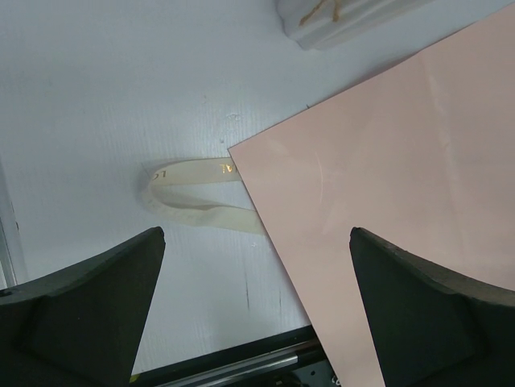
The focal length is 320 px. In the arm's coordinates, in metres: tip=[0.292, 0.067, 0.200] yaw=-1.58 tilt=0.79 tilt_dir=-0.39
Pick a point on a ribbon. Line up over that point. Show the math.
Ribbon: at (189, 211)
Going straight down, the gripper lands at: (194, 188)
Offset right in the image ≈ -0.007 m
Offset up in the image ≈ -0.022 m
Image right, in the arm's axes = (cos(yaw), sin(yaw)) = (cos(-1.58), sin(-1.58)) = (-0.009, -1.000)
Image up, in the arm's axes = (-sin(yaw), cos(yaw)) = (1.000, -0.009)
Move = offset right · image right + offset up · image up = -0.007 · (-0.009, -1.000) + (-0.022) · (1.000, -0.009) = (-0.022, 0.007) m
New position = tip + move = (0.292, 0.067) + (-0.022, 0.007) = (0.270, 0.074) m
Length of the move = √((-0.022)² + 0.007²) = 0.023 m
Already lined up (within 0.02 m)? 0.023 ≥ 0.02, so no
